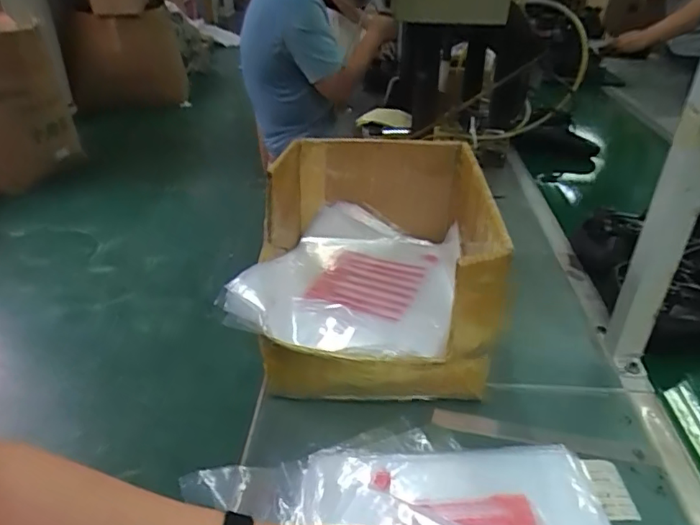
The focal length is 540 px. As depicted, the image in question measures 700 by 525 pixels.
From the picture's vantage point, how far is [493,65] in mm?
1247

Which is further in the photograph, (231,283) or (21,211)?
(21,211)

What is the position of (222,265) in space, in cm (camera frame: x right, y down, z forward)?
(-45.9, 1.0, 196.9)

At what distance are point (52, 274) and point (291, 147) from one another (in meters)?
1.49

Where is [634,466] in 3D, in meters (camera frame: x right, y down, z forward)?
(0.333, 0.239, 0.620)

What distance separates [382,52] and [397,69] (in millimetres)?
148

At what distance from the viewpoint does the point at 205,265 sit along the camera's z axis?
195.5 cm

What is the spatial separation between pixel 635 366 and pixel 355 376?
402 millimetres

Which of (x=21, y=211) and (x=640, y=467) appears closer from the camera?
(x=640, y=467)

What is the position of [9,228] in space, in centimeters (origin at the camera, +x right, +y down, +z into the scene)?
(-123.0, -12.3, 199.5)

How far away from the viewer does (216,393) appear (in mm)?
1741

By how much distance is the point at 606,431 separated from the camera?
0.66 meters

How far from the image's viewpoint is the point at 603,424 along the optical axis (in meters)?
0.67

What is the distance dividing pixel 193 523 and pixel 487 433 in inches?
16.13

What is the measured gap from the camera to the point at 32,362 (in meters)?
1.86

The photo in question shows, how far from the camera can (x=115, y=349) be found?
182.2 cm

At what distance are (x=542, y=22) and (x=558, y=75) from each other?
0.37m

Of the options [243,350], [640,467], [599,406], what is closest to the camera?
[640,467]

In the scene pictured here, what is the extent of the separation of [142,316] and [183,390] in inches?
11.08

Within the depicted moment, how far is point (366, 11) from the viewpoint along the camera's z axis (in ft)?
4.87

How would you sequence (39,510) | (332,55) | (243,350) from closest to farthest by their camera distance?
(39,510) → (332,55) → (243,350)

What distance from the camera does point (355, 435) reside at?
26.51 inches

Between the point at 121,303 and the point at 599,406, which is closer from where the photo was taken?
the point at 599,406
